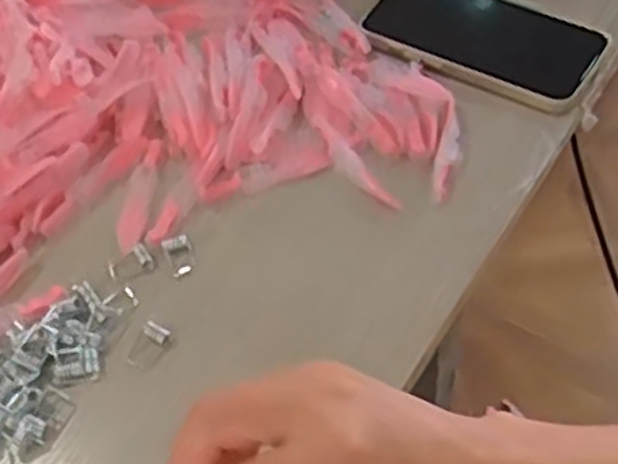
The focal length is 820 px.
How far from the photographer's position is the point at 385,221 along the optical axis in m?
0.432

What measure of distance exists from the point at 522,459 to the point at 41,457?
0.711 ft

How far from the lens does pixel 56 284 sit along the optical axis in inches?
16.84

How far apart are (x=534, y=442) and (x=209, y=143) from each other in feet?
0.822

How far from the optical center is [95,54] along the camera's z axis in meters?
0.521

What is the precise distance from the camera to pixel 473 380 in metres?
1.200

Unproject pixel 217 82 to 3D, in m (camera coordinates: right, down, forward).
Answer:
(-0.053, -0.086, 0.485)

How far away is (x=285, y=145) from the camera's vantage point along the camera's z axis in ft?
1.530

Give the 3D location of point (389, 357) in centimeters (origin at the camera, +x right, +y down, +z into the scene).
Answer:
(4.0, 6.3, 40.1)

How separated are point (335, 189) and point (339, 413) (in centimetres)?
20.8

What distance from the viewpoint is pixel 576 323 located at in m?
1.260

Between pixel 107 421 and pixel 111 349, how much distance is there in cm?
3.8

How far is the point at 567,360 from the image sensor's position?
120.1 cm

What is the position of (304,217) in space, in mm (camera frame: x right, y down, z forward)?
(-2, -7, 442)

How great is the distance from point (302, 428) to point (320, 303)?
16.0 centimetres

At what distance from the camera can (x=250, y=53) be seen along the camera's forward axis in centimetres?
50.2

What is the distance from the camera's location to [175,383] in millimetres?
392
